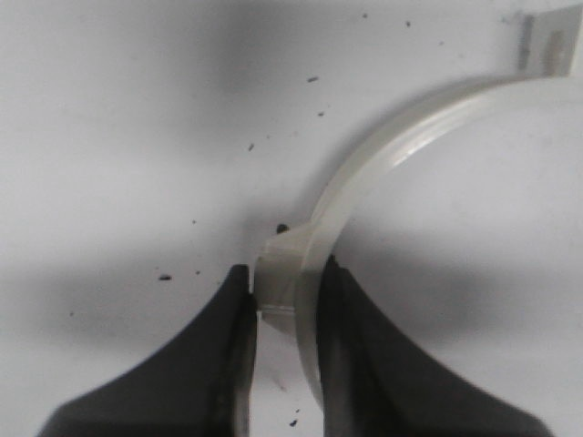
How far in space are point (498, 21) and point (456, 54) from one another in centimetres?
1.4

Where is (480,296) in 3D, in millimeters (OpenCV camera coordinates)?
(60, 32, 145)

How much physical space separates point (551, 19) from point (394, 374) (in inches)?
4.17

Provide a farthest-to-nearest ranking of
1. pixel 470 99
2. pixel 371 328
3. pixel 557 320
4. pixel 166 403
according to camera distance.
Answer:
pixel 557 320
pixel 470 99
pixel 371 328
pixel 166 403

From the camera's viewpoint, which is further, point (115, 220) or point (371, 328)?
point (115, 220)

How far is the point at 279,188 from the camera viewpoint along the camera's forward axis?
0.131 m

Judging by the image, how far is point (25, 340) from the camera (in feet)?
0.445

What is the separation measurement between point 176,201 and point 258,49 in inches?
1.91

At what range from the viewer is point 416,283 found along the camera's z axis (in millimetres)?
142

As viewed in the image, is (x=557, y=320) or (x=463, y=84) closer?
(x=463, y=84)

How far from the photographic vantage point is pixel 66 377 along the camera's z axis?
0.139 m

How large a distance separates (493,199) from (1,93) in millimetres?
142

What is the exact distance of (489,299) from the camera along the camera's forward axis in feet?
0.476

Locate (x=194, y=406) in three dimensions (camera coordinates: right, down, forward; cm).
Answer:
(-1.3, 2.8, 6.0)

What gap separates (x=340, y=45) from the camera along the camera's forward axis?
12.2 cm

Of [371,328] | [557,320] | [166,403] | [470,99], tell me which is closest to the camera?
[166,403]

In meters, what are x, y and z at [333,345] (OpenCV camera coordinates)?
(0.010, 0.035, 0.108)

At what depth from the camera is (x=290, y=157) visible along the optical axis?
0.129 meters

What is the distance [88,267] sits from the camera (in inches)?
5.19

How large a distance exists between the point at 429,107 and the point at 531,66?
1.28 inches

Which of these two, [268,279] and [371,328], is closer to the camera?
[371,328]

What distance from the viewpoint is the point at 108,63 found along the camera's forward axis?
11.9 centimetres
